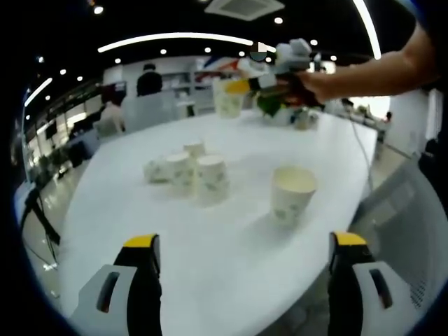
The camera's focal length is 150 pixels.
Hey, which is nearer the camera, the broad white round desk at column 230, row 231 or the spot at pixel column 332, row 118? broad white round desk at column 230, row 231
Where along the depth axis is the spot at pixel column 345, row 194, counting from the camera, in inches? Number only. 11.6
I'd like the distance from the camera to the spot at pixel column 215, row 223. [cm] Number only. 24.5
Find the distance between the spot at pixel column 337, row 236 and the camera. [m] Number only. 0.088
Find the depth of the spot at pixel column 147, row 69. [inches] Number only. 61.4
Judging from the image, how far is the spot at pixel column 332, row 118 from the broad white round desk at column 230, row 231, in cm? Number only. 170.6
